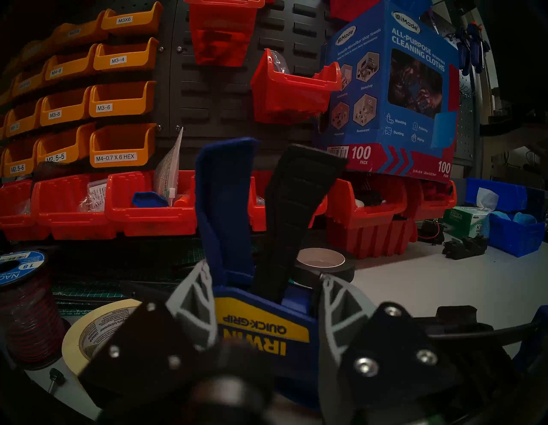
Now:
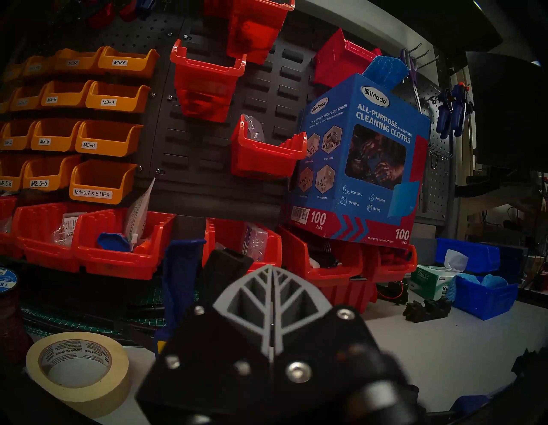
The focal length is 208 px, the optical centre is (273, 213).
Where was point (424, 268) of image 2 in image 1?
[457, 208]
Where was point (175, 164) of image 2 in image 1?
[195, 118]
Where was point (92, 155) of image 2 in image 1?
[108, 119]
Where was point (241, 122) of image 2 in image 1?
[268, 56]
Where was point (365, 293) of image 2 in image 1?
[405, 233]
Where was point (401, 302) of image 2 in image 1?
[437, 242]
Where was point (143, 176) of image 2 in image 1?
[164, 135]
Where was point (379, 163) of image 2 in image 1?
[420, 90]
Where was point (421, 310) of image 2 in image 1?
[461, 247]
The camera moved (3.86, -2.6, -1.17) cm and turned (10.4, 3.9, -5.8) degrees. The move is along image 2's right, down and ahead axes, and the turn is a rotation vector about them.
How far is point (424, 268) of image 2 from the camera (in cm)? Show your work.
Match in image 1: (457, 208)
Lens distortion: too large to triangulate
Estimated depth ≈ 54.0 cm
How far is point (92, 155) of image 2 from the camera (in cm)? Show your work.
Match in image 1: (108, 119)
Lens distortion: too large to triangulate
Estimated depth ≈ 33.1 cm
